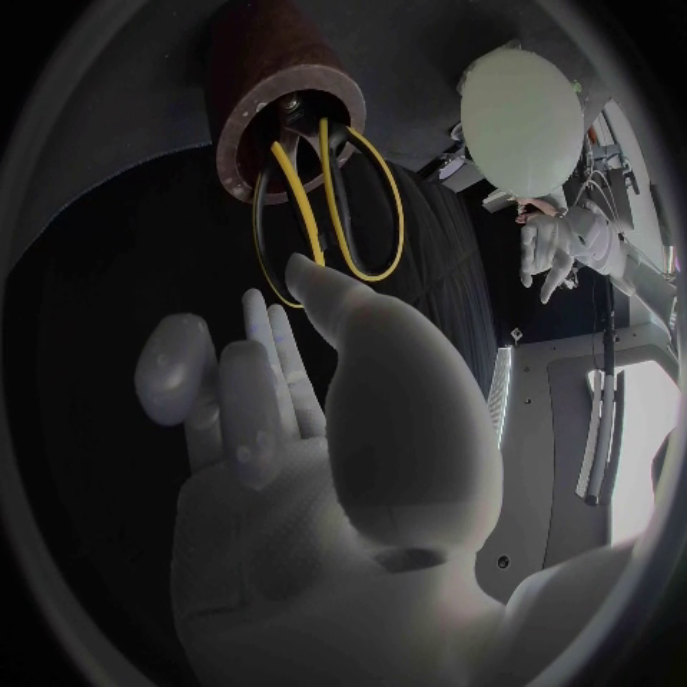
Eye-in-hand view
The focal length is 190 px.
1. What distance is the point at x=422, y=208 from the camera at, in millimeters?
Close to 1093 millimeters.
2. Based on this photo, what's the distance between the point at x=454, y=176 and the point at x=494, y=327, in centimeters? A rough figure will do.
Roughly 282 centimeters.
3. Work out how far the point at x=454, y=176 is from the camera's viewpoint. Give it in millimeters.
Its depth is about 464 millimeters.
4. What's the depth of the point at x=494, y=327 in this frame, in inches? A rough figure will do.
About 95 inches from the camera.
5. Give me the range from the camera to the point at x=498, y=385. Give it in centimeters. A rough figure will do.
The camera is 189 centimeters from the point at x=498, y=385.
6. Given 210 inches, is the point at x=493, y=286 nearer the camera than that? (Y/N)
Y
